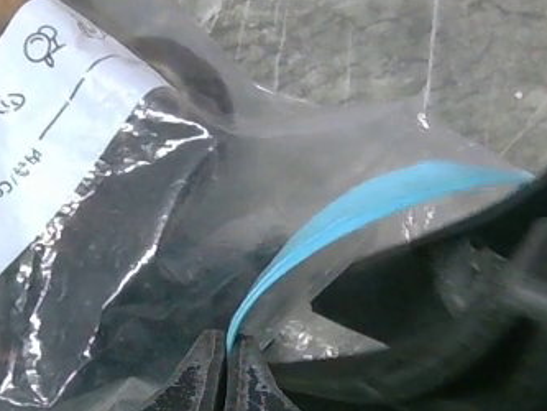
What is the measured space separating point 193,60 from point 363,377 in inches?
8.03

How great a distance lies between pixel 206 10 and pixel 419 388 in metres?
0.23

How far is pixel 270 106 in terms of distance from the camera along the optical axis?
30.1 centimetres

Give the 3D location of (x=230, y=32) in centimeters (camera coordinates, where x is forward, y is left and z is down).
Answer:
(30.7, 2.0, -7.9)

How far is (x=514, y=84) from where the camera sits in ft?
1.10

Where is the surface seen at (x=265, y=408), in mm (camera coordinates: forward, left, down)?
(98, 1, 32)

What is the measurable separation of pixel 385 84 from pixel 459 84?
0.129ft

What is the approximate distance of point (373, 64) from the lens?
319mm

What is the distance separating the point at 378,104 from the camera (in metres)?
0.31

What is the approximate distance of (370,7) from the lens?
1.079 feet

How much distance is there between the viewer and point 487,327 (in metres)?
0.11

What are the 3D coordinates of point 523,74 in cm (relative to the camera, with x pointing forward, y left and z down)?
(33.7, -12.7, -6.6)

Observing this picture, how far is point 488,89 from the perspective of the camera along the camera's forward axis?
1.082 feet

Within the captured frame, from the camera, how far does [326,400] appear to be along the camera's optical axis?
149mm

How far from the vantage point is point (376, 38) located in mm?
324

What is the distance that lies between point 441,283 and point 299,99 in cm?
14.5
